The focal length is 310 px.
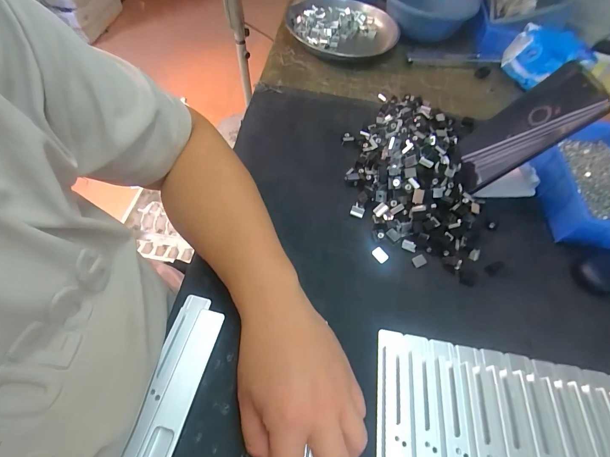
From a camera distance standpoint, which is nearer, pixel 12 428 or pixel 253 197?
pixel 12 428

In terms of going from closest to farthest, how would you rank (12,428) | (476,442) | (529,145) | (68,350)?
1. (12,428)
2. (68,350)
3. (476,442)
4. (529,145)

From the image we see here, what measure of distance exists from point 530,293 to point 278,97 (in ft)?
1.51

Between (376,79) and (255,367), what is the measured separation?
21.76 inches

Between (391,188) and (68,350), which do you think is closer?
(68,350)

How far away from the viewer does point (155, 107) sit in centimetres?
28.2

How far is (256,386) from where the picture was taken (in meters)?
0.24

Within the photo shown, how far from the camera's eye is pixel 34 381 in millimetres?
210

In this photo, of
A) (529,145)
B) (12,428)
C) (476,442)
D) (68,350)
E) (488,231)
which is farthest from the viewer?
(488,231)

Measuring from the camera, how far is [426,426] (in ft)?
0.91

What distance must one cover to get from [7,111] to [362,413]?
0.32 m

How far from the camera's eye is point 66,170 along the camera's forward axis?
0.726 feet

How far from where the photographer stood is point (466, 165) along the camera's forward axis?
0.43m

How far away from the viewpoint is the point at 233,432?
0.899ft

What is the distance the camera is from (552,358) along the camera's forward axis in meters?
0.33

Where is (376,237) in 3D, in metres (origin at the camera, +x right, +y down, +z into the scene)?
(0.086, 0.011, 0.383)

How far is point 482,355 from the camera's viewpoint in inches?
12.69

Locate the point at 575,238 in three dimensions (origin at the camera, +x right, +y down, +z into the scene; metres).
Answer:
(0.341, 0.012, 0.399)

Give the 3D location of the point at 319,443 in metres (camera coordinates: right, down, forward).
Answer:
(0.010, 0.152, 0.226)

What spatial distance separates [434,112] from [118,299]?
0.53 m

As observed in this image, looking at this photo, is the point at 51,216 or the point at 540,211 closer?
the point at 51,216

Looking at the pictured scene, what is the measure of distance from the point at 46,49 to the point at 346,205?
0.32 m

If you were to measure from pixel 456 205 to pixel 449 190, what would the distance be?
25 millimetres
